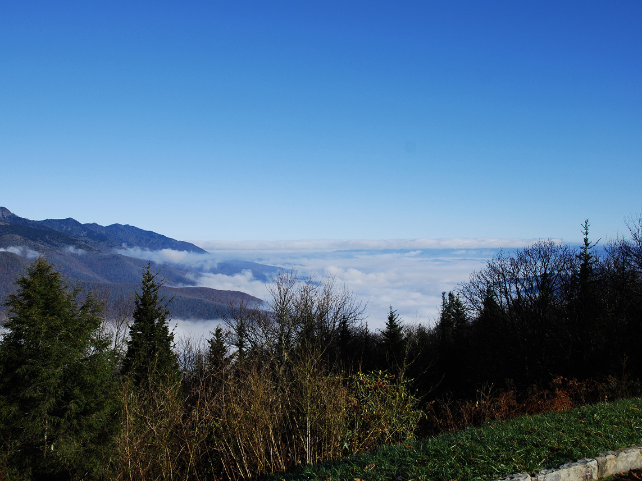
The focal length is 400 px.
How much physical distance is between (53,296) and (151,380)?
4494mm

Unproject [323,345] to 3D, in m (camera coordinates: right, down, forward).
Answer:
(0.14, 7.77, 29.41)

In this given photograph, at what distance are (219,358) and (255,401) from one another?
25.2 metres

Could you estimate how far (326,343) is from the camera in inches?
1182

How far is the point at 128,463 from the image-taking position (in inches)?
305

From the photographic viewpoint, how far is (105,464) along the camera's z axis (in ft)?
34.7

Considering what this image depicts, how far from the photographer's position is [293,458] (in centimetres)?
796

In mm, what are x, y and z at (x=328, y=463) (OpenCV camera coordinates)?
(122, 3925, 7019)

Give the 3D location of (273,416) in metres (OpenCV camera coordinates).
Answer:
(-1.01, 3.71, 8.39)

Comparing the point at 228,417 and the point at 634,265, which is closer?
the point at 228,417

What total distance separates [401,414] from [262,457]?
411cm

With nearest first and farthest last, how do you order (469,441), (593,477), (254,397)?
(593,477) < (469,441) < (254,397)

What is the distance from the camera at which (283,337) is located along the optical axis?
28.2 meters

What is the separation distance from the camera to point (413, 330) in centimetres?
5983

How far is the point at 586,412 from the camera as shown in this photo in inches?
320

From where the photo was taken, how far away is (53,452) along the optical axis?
11601 mm

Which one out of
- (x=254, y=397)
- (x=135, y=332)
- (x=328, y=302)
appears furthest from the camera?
(x=328, y=302)

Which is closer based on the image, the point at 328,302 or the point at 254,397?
the point at 254,397

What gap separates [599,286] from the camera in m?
29.9

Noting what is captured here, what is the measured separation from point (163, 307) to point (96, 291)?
38.0ft

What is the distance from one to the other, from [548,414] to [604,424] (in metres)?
2.12

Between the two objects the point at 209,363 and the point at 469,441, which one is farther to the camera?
the point at 209,363

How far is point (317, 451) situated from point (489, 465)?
157 inches
